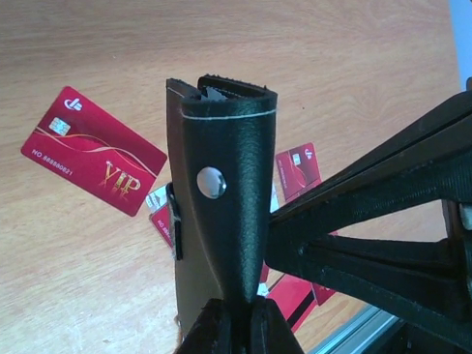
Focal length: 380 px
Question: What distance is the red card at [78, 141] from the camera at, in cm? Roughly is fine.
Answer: 25 cm

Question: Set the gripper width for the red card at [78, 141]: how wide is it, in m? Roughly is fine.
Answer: 0.05 m

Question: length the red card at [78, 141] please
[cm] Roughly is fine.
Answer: 8 cm

